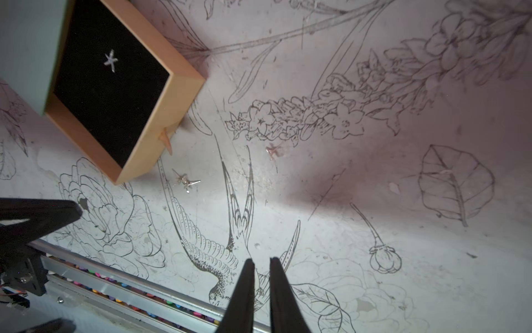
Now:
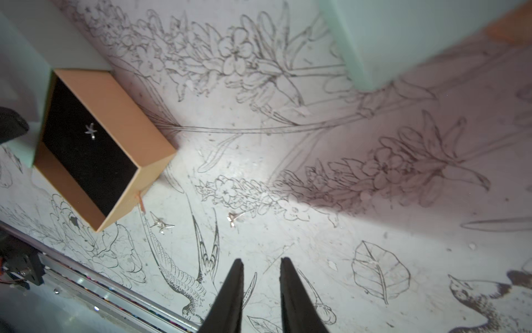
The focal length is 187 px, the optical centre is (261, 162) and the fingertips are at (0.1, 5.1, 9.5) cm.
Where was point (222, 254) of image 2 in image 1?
[257, 205]
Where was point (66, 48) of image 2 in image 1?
out of view
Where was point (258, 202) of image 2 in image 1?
[300, 125]
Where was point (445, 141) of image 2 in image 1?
out of view
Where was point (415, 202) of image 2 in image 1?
[494, 76]
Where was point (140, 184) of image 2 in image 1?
[166, 117]
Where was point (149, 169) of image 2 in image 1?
[179, 87]
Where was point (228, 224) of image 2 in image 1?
[265, 163]
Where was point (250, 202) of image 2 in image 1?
[291, 127]
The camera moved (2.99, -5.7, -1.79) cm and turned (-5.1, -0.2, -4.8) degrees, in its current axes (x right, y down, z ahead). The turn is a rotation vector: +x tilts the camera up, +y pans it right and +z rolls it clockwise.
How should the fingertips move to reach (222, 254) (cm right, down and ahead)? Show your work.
Match in image 1: (257, 205)
Lens distortion: small
Corrected for the turn = (257, 205) rotated by (5.1, 0.2, 4.8) degrees = (255, 187)
Shift in y = 187 - 254 = -67 px
Pixels from centre = 187 - 162 = 25 px
Depth = (focal length × move down - pixels from centre × move ahead) / shift = (187 × (-5.7) - 25 × (-1.79)) / (-67) = (-1065.9 - (-44.75)) / (-67) = -1021.15 / (-67) = 15.2 cm
Right of the camera ≈ -3.2 cm
Down from the camera ≈ 6.9 cm
Offset = (right, down, depth) - fingertips = (-3.2, 6.9, 15.2) - (0.1, 5.1, 9.5) = (-3.3, 1.8, 5.7) cm
Is that point where the fingertips would close? no
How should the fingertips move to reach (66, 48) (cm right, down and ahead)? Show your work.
Match in image 1: out of view, so can't triangulate
Depth by eye ≈ 11.5 cm
Right of the camera ≈ -12.0 cm
Down from the camera ≈ -6.6 cm
Offset = (right, down, depth) - fingertips = (-12.0, -6.6, 11.5) - (0.1, 5.1, 9.5) = (-12.1, -11.7, 2.0) cm
Is that point where the fingertips would close? no
